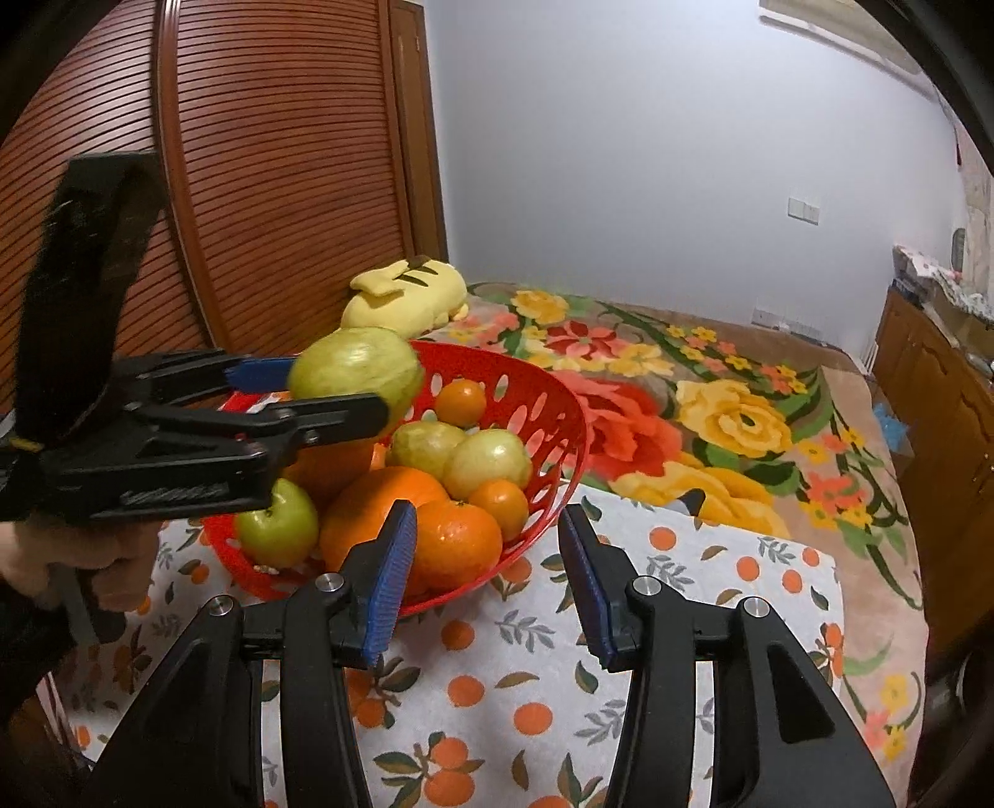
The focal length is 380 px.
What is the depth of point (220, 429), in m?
0.104
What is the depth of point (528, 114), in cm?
150.1
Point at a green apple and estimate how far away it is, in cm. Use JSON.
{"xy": [278, 537], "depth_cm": 16.5}
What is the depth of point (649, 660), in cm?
5.7
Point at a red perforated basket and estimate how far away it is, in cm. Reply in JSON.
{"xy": [529, 402], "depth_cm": 26.9}
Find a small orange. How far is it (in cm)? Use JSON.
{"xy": [460, 402], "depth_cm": 28.1}
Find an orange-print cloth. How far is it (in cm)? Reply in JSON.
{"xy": [488, 702], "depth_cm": 17.1}
